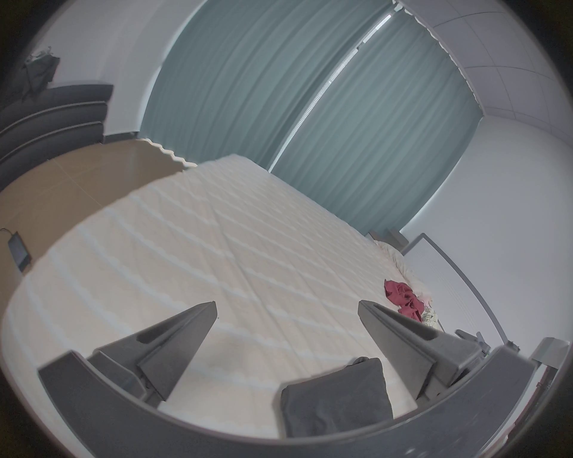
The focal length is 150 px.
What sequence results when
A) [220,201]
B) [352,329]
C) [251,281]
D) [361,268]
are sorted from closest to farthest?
[251,281] < [352,329] < [220,201] < [361,268]

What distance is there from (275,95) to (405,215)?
2.033 metres

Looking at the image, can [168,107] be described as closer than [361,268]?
No

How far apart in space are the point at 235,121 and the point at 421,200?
7.667 ft

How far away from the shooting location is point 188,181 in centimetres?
46.5

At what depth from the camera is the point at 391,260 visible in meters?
1.260

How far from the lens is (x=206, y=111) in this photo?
3.776 feet

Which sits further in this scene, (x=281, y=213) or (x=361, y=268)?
(x=361, y=268)

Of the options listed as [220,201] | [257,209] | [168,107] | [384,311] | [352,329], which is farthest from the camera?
[168,107]

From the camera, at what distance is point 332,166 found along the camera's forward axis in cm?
142.0

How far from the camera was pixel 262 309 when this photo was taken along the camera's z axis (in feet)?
0.943

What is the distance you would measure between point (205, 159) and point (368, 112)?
65.55 inches

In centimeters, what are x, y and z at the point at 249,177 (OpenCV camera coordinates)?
(-20.0, -28.8, 82.7)

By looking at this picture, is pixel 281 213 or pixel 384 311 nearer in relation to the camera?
pixel 384 311

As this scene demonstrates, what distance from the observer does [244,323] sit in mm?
246

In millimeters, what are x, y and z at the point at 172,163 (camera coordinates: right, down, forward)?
(-1152, -667, 1299)

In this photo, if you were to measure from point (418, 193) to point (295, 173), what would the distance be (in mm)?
1548

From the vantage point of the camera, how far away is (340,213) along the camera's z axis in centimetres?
170.4

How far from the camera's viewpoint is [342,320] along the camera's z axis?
0.386 meters

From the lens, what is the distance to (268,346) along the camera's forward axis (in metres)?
0.234

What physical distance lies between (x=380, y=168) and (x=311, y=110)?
905 mm

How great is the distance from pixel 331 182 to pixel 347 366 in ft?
4.954

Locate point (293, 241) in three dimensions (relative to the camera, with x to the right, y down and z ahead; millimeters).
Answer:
(30, 46, 571)
